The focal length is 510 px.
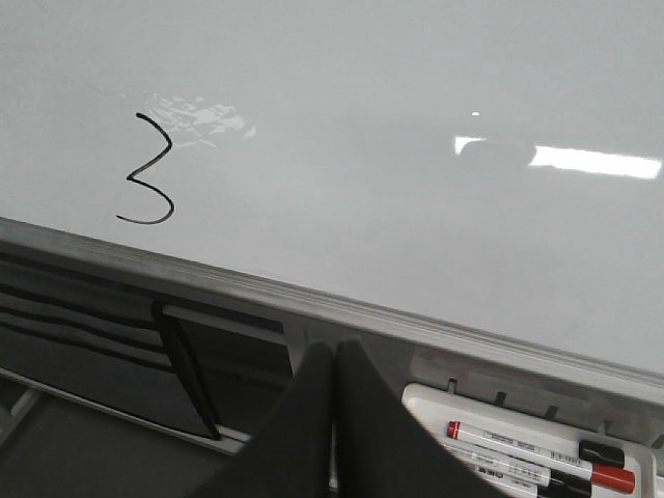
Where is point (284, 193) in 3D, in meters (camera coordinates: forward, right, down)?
(0.343, -0.035, -0.030)

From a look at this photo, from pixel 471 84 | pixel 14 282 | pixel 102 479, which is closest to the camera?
pixel 471 84

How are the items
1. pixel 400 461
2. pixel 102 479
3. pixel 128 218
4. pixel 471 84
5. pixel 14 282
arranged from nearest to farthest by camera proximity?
pixel 400 461 < pixel 471 84 < pixel 128 218 < pixel 14 282 < pixel 102 479

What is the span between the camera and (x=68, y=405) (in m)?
1.208

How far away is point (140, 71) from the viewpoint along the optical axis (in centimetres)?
36.3

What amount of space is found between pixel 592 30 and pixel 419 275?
16.4 cm

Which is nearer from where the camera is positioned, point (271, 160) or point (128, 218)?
point (271, 160)

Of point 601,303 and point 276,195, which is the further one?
point 276,195

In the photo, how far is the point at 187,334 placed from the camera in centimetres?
53.0

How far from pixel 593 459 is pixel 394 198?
0.278 meters

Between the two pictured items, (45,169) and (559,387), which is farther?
(45,169)

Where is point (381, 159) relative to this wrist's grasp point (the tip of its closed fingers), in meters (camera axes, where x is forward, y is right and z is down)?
(0.198, 0.027, -0.081)

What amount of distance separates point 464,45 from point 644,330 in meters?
0.191

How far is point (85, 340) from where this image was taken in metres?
0.588

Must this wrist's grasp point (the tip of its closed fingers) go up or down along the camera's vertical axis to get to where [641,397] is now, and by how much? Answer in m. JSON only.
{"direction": "down", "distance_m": 0.061}

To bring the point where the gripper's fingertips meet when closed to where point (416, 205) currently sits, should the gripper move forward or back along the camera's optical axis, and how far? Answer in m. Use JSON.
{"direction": "forward", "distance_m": 0.198}

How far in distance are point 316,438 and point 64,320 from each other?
1.906 ft

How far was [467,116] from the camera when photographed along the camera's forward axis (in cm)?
29.1

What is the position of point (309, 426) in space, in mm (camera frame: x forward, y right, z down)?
(78, -4, 29)

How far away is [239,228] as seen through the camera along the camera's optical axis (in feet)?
1.183

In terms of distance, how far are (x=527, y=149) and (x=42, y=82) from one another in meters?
0.356

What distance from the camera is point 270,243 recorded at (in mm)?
355

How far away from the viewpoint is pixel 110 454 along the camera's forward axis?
1128 mm

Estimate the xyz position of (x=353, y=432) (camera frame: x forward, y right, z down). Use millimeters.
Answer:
(79, 3, 30)

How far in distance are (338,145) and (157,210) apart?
0.151 metres

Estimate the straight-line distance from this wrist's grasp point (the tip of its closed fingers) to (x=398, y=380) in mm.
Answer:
355

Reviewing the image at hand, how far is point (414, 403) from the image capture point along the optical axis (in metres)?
0.441
